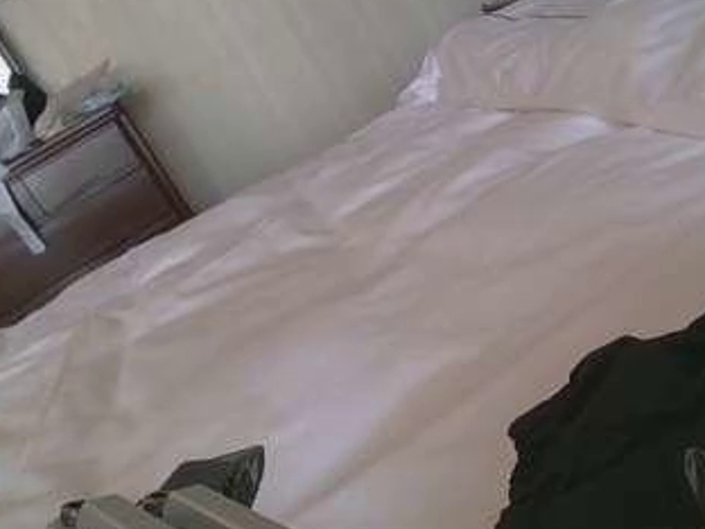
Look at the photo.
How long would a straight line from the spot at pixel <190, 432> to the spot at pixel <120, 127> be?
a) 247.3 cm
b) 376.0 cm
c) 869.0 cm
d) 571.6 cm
a
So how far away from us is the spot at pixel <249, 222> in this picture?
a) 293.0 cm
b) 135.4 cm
b
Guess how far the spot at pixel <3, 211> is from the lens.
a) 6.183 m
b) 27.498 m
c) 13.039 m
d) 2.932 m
d
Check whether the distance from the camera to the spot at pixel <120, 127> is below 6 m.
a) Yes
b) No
a
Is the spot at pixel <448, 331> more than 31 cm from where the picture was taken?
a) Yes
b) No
a
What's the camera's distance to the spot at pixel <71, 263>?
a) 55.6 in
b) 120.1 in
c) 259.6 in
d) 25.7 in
b
